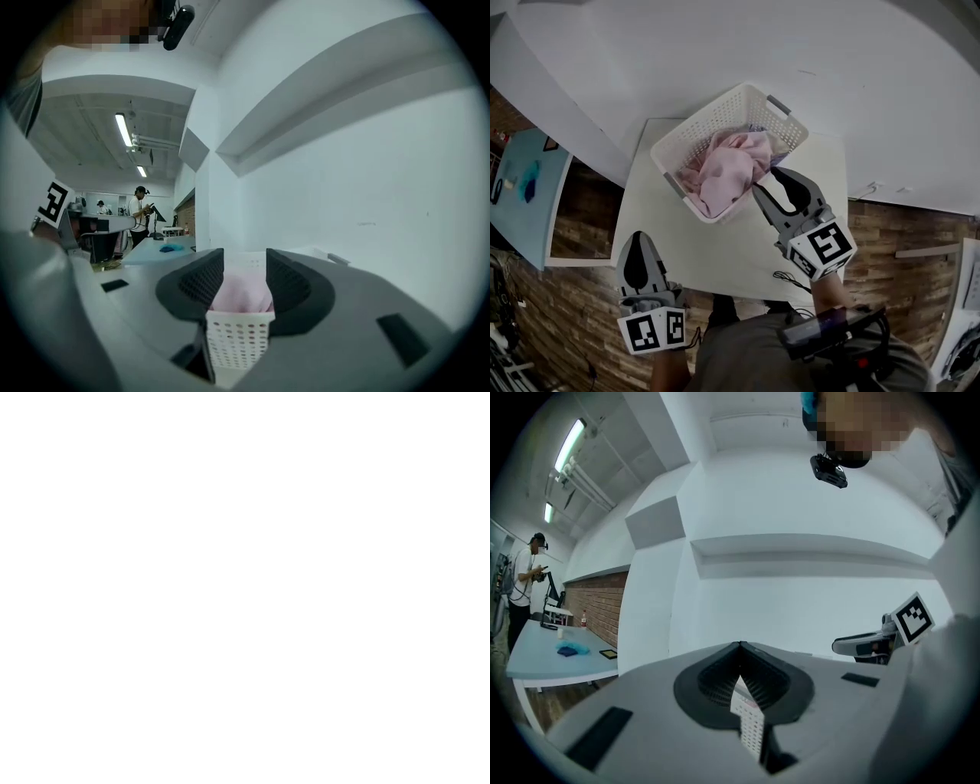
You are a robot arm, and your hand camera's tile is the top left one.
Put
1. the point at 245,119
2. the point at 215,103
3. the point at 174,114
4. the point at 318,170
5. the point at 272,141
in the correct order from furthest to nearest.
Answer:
the point at 174,114 → the point at 215,103 → the point at 272,141 → the point at 245,119 → the point at 318,170

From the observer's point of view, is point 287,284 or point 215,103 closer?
point 287,284

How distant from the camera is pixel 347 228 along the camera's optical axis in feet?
0.834

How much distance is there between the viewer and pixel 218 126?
2.114ft

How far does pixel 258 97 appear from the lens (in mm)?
344

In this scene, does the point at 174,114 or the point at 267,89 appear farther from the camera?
the point at 174,114

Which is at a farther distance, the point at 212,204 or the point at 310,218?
the point at 212,204

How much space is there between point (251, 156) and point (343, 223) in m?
0.528

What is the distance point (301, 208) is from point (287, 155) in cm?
21.1

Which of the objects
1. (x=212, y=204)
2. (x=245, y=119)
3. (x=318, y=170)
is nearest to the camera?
(x=318, y=170)

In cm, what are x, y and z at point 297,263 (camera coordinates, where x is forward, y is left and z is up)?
(6.5, -3.5, -4.5)

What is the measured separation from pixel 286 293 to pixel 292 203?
1.247ft

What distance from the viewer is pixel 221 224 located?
59.6 centimetres

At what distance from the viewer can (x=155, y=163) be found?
343.9 cm

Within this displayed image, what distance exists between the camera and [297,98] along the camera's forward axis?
319mm

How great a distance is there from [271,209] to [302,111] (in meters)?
0.432

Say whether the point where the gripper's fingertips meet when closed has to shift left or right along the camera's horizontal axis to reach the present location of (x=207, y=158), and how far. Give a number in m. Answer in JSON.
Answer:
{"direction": "left", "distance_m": 0.225}

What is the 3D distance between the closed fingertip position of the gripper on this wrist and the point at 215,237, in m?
0.504

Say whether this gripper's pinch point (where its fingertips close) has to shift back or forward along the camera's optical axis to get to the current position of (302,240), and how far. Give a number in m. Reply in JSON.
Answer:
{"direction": "forward", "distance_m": 0.263}

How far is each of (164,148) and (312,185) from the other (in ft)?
10.598

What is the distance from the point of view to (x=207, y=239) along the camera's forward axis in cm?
57.8

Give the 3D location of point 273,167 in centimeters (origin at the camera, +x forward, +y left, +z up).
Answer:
(49.7, -12.9, 12.6)

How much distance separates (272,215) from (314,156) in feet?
0.941

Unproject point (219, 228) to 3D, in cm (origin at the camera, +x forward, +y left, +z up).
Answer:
(58.3, 13.2, -17.1)

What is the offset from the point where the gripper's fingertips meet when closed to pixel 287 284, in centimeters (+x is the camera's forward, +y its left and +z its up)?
(-4.1, -3.6, -0.8)

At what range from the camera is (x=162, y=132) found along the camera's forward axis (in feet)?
7.499

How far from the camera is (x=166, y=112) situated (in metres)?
1.691
